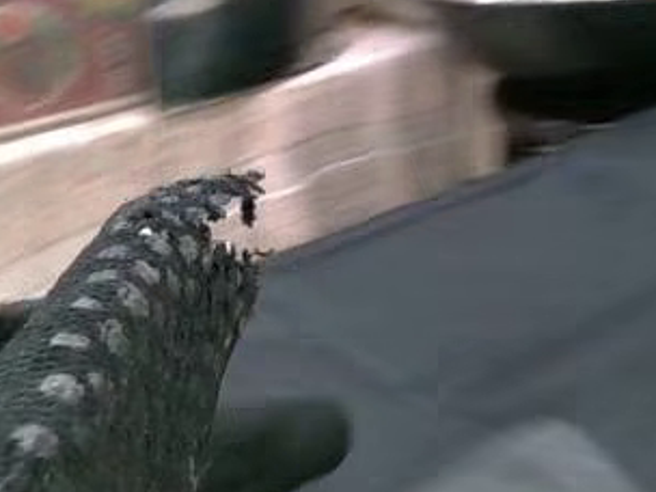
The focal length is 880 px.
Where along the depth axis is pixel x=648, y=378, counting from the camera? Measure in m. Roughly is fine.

Approximately 0.34 m

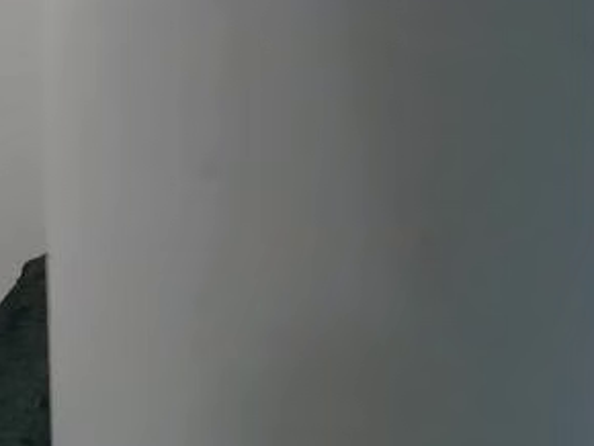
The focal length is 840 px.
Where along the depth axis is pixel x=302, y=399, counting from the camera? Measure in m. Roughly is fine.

Approximately 0.06 m

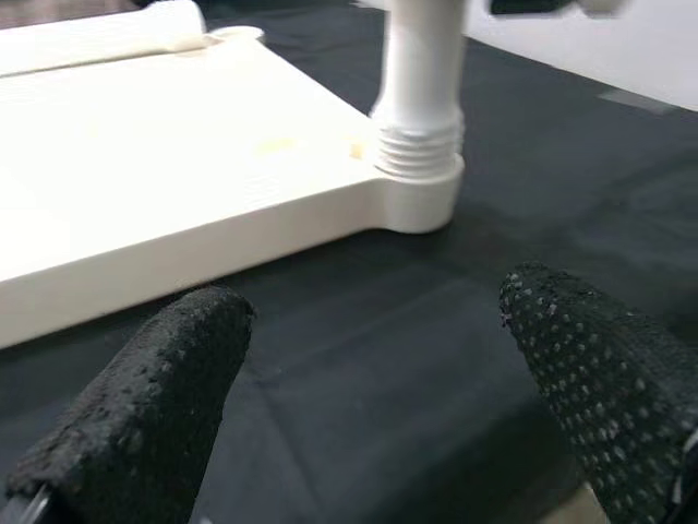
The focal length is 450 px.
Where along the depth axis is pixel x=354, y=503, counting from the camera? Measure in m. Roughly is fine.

Approximately 0.17 m

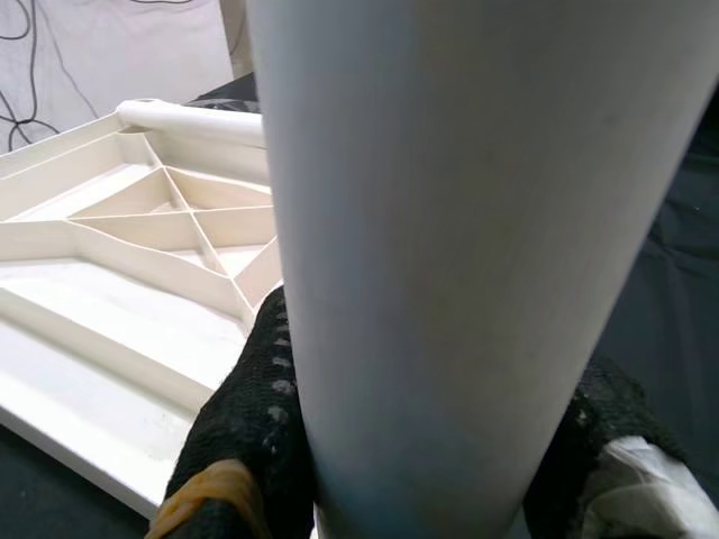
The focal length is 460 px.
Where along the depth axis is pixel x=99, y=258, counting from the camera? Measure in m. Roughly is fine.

Approximately 0.32 m

